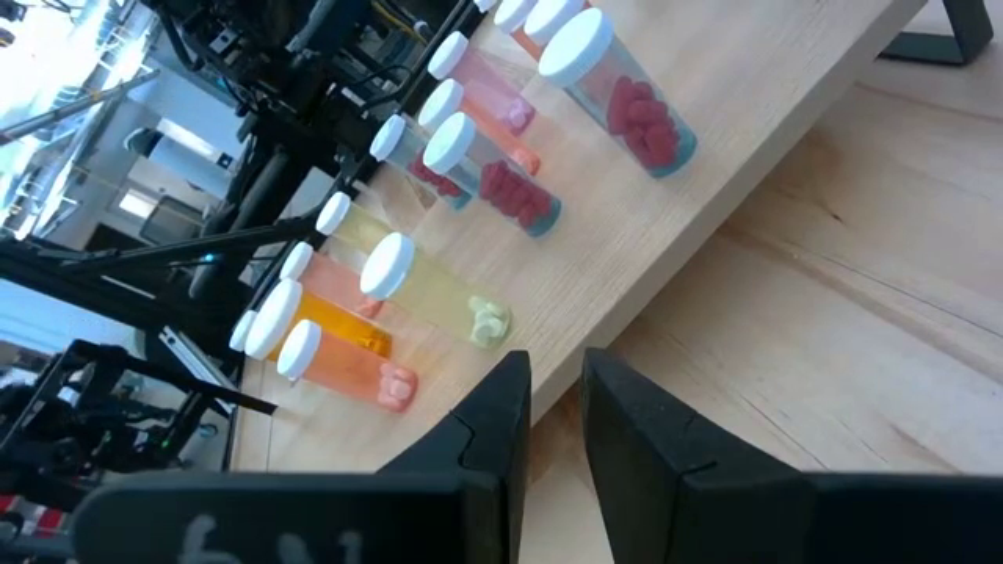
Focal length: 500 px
What's the as-the-crow-flies distance from the small red-filled bottle at 322,359 to the pink medicine bottle at 447,101 (centimetres)? Leave out the unit.
13.5

5.6 cm: is the small red-filled bottle at 322,359 wider than that? Return a boolean.
false

Check the length of the small red-filled bottle at 322,359. (Unit: centimetres) Leave out the unit.
6.9

Estimate depth: the small red-filled bottle at 322,359. (Unit: centimetres) Leave out the unit.
23.3

